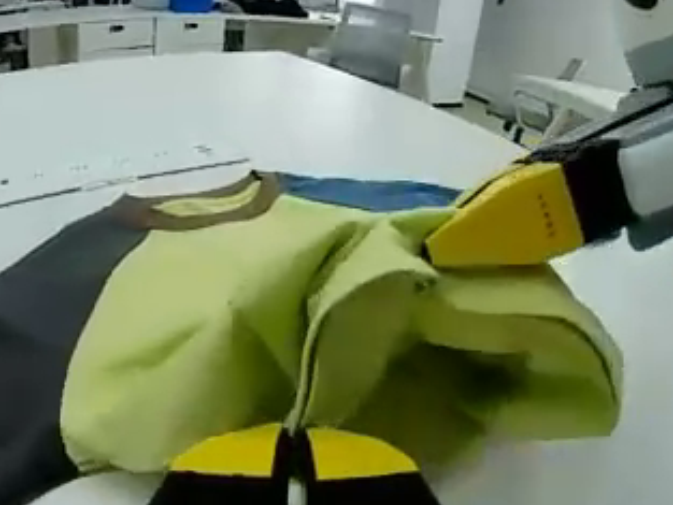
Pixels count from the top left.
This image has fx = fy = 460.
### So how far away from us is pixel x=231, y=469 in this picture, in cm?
approx. 8.7 centimetres

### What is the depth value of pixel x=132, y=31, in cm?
approx. 183.6 centimetres

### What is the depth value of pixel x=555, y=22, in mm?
approx. 3928 millimetres

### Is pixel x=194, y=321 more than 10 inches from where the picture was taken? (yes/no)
no

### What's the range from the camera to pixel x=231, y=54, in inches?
approx. 36.8 inches

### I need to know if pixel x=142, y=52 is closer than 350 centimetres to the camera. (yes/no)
yes

